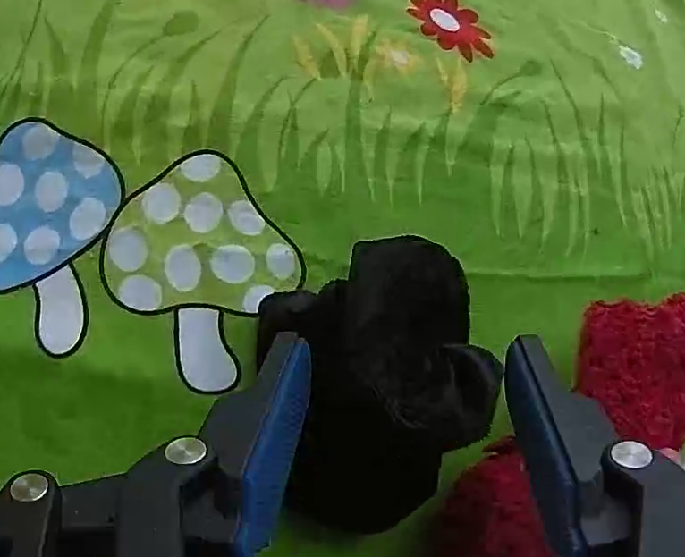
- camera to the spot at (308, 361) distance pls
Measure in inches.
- Approximately 4.7 in.
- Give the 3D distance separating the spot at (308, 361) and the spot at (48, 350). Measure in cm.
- Around 7.1 cm, point to point.
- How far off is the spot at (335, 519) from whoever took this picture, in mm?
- 145 mm.
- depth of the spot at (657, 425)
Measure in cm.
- That's 14.3 cm.
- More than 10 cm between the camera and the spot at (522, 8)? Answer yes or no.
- Yes.
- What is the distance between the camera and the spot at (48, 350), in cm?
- Estimated at 13.1 cm.
